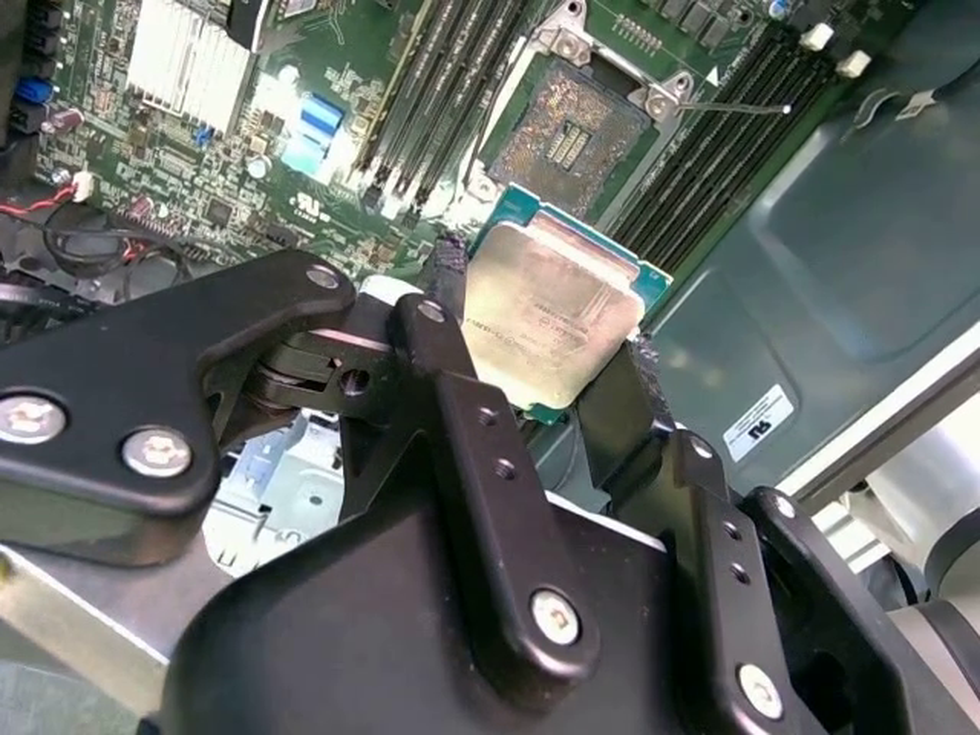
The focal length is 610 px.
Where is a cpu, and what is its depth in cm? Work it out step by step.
Position in the image: (558, 299)
Edge pixels: (469, 264), (613, 354)
Size in pixels = sqrt((613 - 469)^2 + (354 - 264)^2) = 170 px
Actual size ≈ 4.2 cm
Depth = focal length * actual size / size in pixels = 610 * 4.2 / 170 = 15.1 cm
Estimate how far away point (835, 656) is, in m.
0.091
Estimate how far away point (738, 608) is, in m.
0.078
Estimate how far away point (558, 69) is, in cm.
25.5
